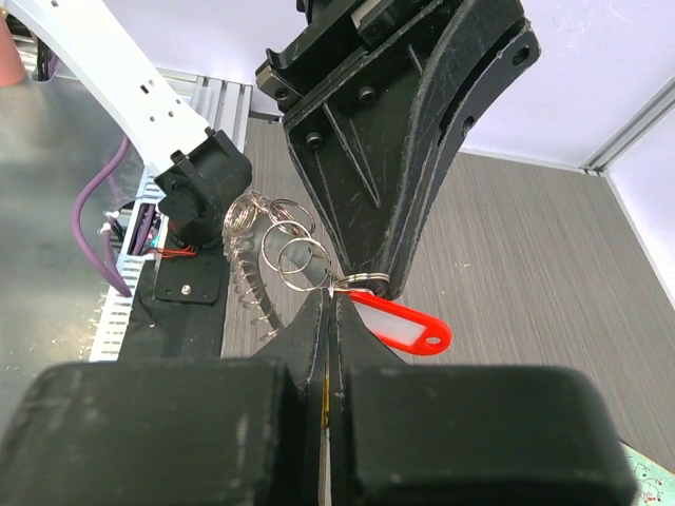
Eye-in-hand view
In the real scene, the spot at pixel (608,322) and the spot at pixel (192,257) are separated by 59 cm, point to point.
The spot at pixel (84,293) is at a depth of 44 cm.
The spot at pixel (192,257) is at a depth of 49 cm.
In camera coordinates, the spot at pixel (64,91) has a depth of 59 cm.
